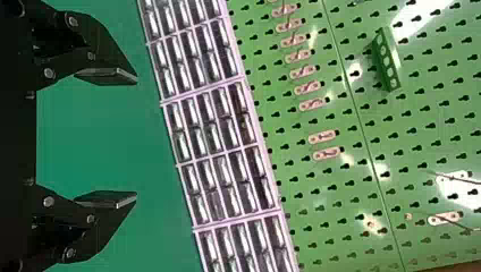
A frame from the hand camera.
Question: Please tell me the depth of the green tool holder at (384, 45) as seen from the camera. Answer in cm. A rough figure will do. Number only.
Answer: 64

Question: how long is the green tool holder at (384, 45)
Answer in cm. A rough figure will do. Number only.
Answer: 17

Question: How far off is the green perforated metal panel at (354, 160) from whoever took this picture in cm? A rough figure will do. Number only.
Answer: 70

